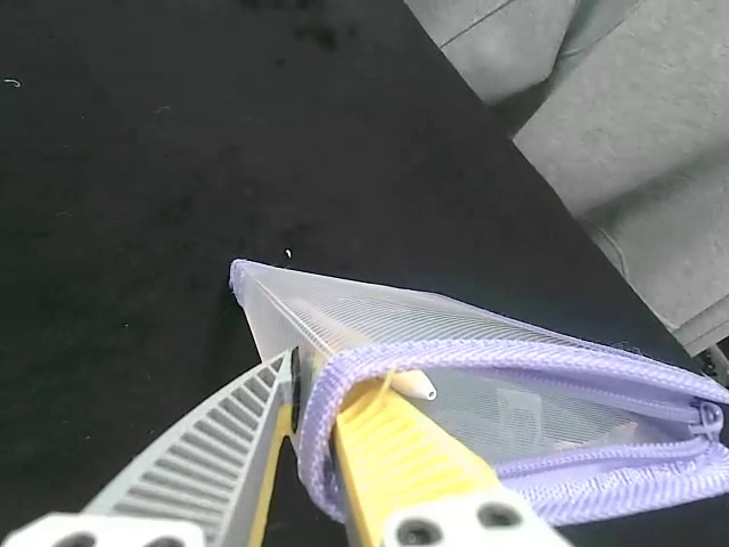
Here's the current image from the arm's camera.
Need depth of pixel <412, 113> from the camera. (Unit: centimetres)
about 42.0 centimetres
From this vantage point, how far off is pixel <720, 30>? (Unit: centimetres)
about 44.3 centimetres
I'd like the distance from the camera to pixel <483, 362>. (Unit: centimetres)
about 11.4 centimetres
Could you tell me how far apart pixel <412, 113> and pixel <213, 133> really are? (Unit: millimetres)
about 168 millimetres
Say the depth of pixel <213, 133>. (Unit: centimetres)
about 33.6 centimetres
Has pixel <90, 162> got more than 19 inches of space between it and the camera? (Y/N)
N
